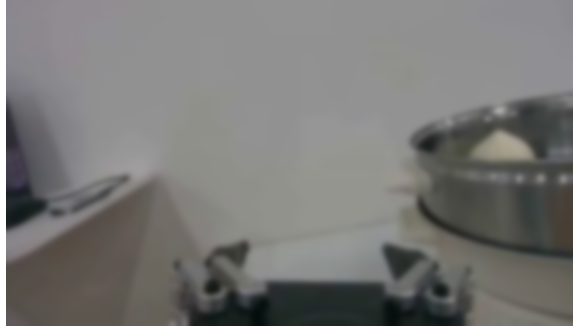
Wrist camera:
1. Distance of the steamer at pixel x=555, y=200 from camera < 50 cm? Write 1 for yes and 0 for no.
1
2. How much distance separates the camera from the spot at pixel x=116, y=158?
about 72.6 cm
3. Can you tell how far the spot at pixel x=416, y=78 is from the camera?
about 63.1 cm
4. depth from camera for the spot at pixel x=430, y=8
about 60.3 cm
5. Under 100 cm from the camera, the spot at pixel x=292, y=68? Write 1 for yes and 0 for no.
1
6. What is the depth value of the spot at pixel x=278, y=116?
about 67.4 cm
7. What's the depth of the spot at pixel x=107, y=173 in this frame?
about 73.3 cm
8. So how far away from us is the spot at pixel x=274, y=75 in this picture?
about 65.8 cm
